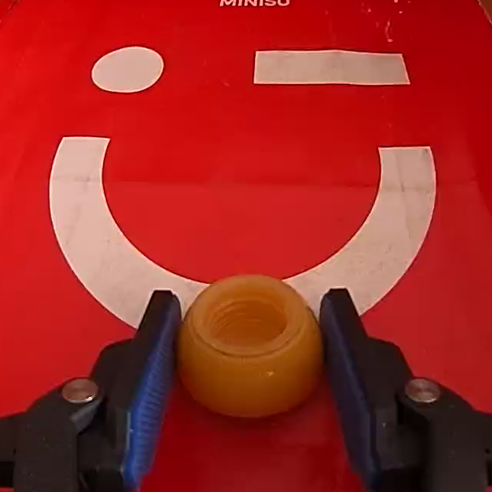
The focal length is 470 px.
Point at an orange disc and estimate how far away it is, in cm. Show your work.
Position in the image: (248, 339)
Edge pixels: (177, 346), (321, 346)
Apparent span = 321 - 177 = 144 px
Actual span ≈ 3.2 cm
Depth = focal length * actual span / apparent span = 470 * 3.2 / 144 = 10.4 cm
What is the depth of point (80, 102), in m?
0.183
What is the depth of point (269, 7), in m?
0.219
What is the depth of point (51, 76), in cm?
19.5
